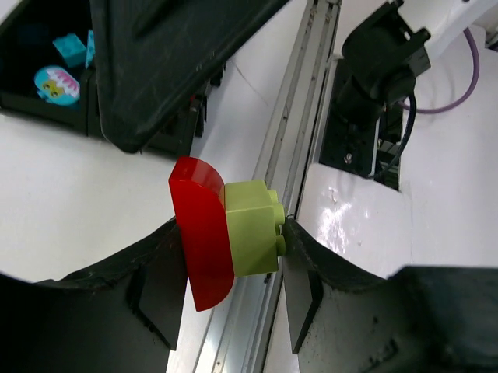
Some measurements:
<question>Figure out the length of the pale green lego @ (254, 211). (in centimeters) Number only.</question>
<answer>4.1</answer>
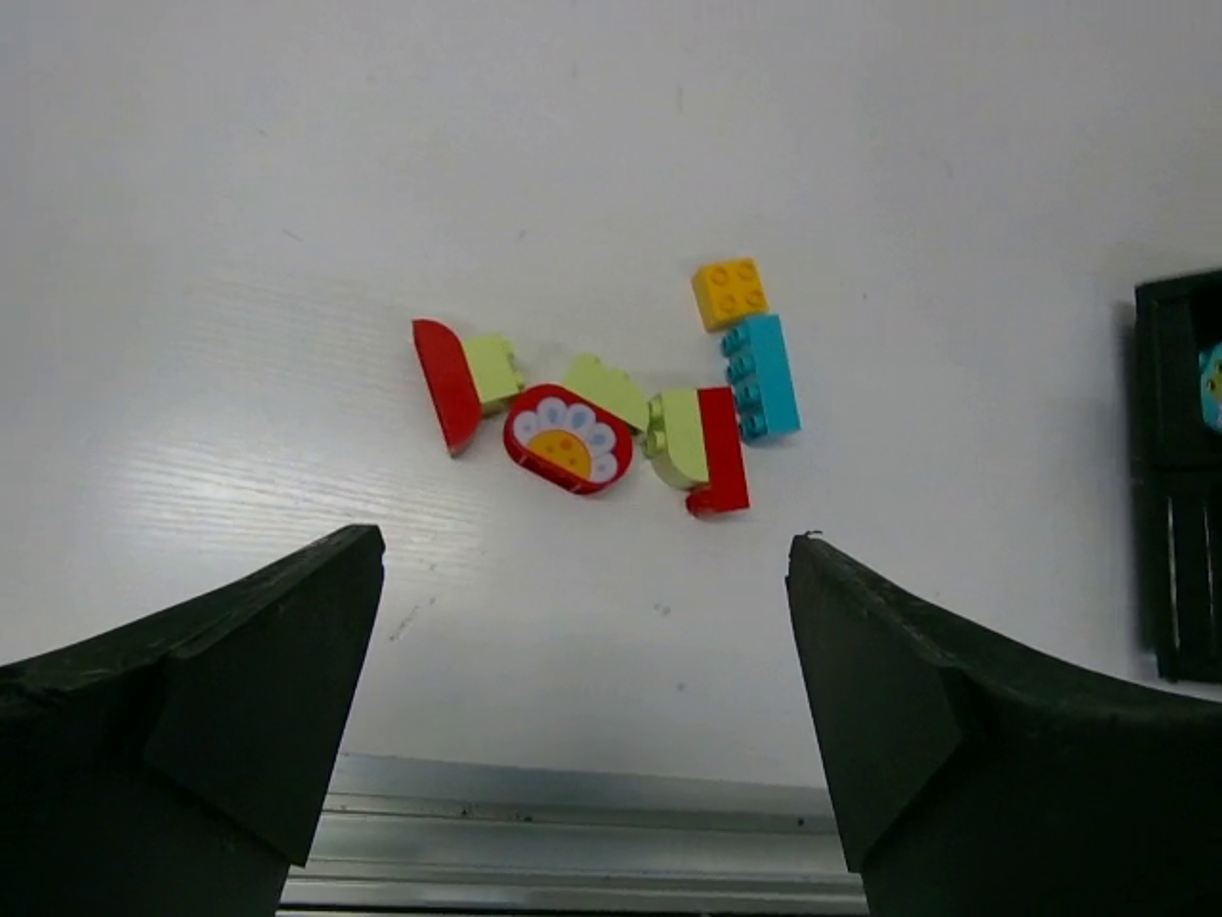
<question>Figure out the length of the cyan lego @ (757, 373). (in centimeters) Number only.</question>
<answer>6.4</answer>
